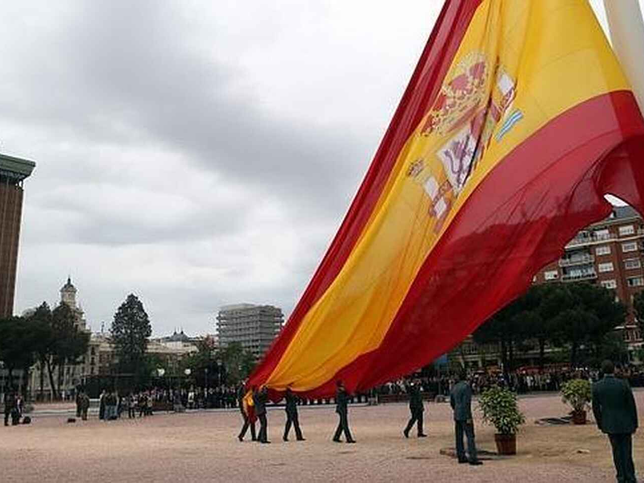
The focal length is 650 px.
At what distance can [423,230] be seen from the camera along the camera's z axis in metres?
12.8

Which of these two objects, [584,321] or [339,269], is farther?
[584,321]

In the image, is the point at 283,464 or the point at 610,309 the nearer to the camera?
the point at 283,464

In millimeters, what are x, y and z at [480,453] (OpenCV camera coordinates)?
(3107, 4174, 13023)

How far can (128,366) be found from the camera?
74.3 metres

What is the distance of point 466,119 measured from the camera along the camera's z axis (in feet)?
42.3

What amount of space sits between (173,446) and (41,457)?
11.5ft

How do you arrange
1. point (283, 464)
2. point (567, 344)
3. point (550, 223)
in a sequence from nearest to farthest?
point (550, 223), point (283, 464), point (567, 344)

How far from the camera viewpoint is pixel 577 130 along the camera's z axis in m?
10.9

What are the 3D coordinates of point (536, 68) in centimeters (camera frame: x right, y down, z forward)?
(384, -310, 1192)

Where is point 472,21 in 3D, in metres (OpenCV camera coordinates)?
(3.08, -4.51, 13.55)

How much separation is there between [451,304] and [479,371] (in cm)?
7031

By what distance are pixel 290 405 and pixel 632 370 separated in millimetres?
42794

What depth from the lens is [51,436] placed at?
24282 millimetres

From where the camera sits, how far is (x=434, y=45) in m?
14.5

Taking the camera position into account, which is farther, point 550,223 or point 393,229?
point 393,229

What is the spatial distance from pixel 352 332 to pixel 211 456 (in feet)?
15.5

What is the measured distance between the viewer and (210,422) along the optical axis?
2907 cm

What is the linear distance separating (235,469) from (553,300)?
4988cm

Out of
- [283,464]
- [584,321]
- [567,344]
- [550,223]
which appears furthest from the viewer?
[567,344]

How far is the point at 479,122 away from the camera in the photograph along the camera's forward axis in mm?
12668

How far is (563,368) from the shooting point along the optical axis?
217 feet

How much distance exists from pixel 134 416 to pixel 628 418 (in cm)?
3379
